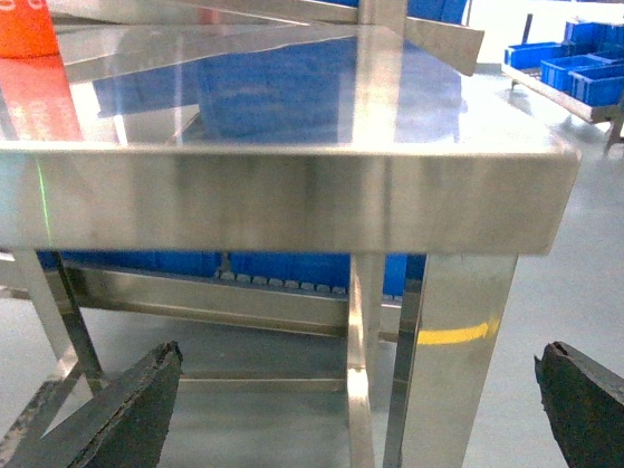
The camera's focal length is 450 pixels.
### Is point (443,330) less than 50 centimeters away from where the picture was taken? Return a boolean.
true

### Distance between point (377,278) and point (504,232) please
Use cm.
62.8 centimeters

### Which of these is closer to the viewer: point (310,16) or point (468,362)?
point (468,362)

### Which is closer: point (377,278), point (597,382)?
point (597,382)

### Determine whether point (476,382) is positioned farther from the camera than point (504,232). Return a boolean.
true

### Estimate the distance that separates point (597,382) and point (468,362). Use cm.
15.2 centimeters

